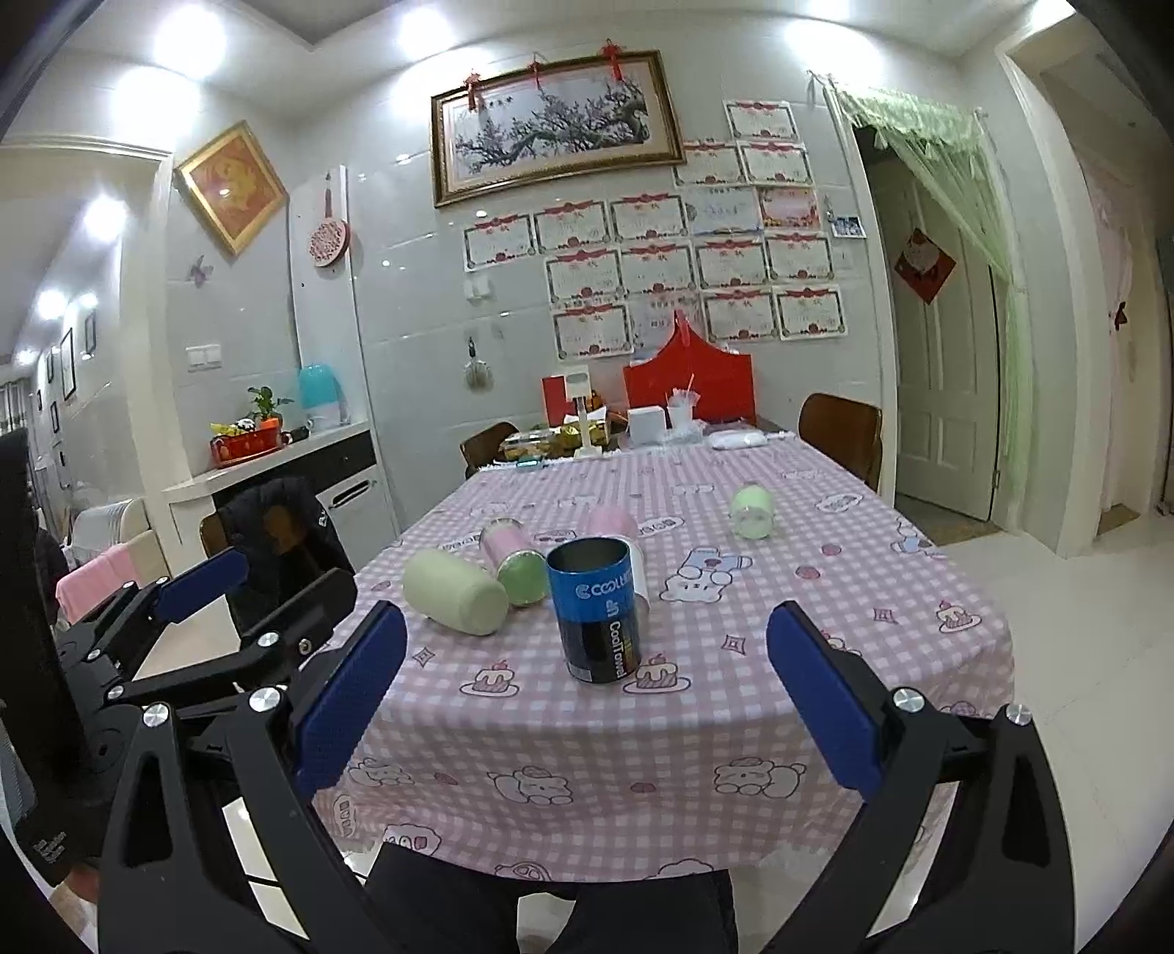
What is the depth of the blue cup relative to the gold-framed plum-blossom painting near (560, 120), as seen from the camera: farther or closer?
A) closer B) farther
A
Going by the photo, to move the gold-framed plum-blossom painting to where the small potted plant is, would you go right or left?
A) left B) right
A
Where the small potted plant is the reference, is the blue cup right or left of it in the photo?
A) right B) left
A
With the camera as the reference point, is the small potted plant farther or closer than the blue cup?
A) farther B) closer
A
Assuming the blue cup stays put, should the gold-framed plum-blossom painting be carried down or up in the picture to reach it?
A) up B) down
B
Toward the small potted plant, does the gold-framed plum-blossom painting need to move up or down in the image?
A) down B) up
A
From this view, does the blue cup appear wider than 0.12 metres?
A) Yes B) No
B
